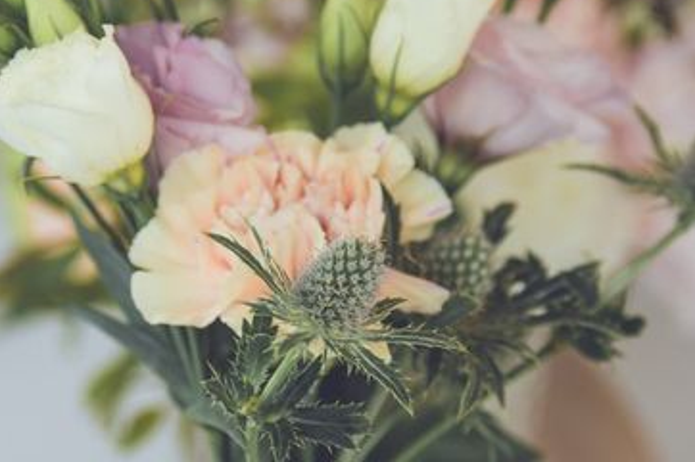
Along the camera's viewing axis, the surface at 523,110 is 51.7 cm out.
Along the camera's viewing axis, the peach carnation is 46.3 cm out.
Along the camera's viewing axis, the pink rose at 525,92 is 51.7 cm out.
